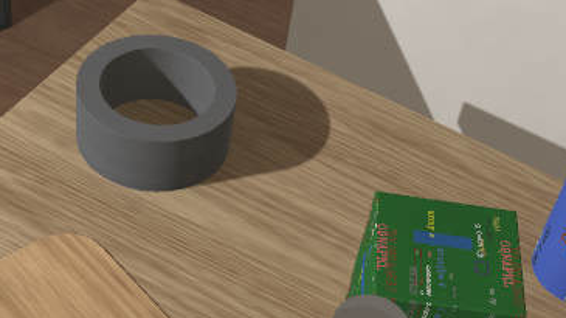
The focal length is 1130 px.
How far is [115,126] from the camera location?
73.7 centimetres

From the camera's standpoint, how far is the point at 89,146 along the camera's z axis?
2.505 ft

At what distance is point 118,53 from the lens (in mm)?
786

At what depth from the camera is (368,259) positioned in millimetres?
513

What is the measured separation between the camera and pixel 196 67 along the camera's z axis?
2.611 feet
